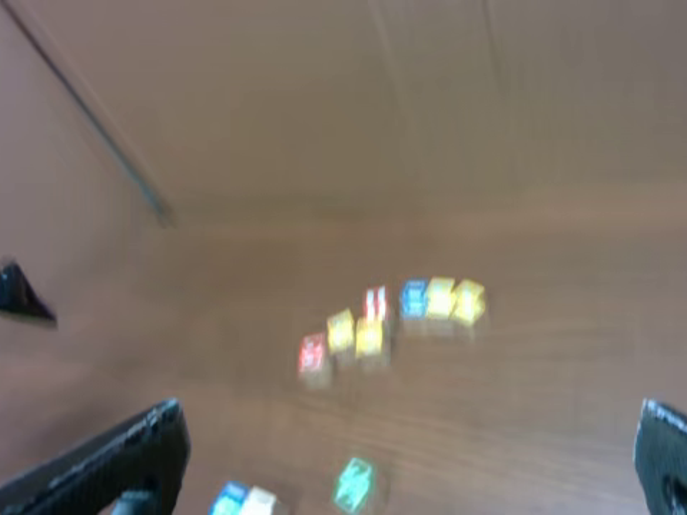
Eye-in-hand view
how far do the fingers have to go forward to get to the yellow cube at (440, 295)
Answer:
15.2 in
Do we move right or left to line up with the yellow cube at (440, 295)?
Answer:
right
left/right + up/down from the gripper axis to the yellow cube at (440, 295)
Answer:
right: 1.3 in, down: 7.4 in
